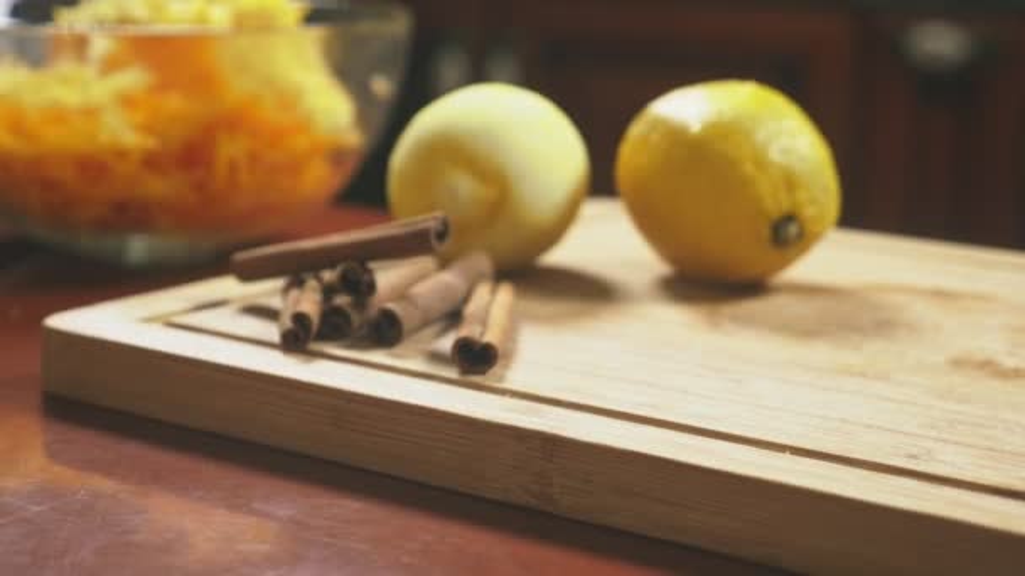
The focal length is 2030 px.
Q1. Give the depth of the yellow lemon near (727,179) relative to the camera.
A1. approximately 66.7 centimeters

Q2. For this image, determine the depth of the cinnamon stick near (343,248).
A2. approximately 63.3 centimeters

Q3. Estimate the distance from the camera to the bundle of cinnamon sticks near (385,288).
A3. approximately 62.6 centimeters

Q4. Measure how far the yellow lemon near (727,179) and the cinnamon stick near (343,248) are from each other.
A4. approximately 13.0 centimeters

